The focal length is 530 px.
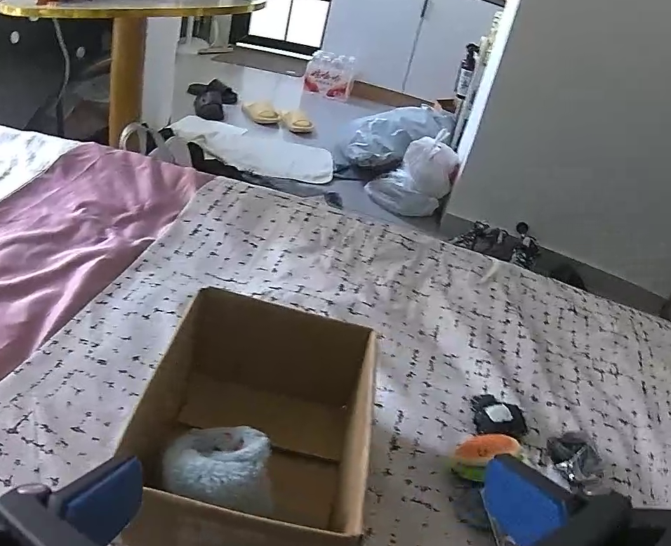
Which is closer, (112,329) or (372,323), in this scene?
(112,329)

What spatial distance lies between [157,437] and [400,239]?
0.463 m

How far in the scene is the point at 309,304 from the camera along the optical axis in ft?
1.865

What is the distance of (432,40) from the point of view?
2420 millimetres

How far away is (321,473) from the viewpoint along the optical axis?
1.279 feet

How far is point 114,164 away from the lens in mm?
733

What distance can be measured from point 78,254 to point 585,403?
61.6 centimetres

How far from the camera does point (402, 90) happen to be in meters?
2.608

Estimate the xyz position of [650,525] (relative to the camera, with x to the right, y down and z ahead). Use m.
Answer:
(0.058, 0.044, 0.074)

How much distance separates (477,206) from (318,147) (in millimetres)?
692

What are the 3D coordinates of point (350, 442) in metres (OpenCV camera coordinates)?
(0.012, 0.127, 0.380)

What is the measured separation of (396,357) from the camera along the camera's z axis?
0.535 metres

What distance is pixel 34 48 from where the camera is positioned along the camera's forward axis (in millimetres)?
1128

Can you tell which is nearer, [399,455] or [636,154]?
[399,455]

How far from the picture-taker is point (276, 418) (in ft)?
1.385

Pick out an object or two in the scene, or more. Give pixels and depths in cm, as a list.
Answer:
- black-and-white patterned blanket (464, 315): 61.8 cm
- open cardboard box (253, 533): 25.6 cm

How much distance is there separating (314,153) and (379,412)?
1571 millimetres

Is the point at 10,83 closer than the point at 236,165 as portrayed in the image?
Yes
